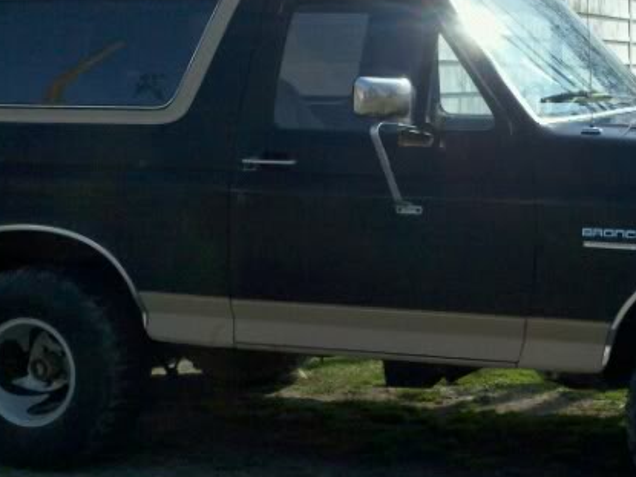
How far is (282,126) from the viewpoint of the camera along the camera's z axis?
21.1ft

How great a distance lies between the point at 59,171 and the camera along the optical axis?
680cm

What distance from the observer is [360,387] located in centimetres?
857

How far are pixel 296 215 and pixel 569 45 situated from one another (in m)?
1.47

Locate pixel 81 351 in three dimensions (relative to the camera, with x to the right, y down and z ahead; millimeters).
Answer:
(-987, 475, 6750)

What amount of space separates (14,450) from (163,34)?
1.89 m

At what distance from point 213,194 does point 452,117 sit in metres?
1.06

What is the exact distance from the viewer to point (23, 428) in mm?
6898

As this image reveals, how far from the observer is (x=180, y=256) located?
659 centimetres

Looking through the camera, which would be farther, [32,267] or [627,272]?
[32,267]

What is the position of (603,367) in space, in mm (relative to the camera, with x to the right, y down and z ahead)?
(1077, 487, 5954)

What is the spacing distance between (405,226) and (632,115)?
111 centimetres

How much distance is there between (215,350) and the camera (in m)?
6.97

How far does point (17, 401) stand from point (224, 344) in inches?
41.2

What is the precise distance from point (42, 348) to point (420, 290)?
1843 mm

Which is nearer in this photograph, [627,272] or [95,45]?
[627,272]

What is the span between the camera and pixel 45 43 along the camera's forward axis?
7.06 meters

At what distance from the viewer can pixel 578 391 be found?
8.30 m

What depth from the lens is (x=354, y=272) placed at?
6.25 meters

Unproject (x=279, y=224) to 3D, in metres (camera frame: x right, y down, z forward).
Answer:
(-0.15, -0.06, 6.38)
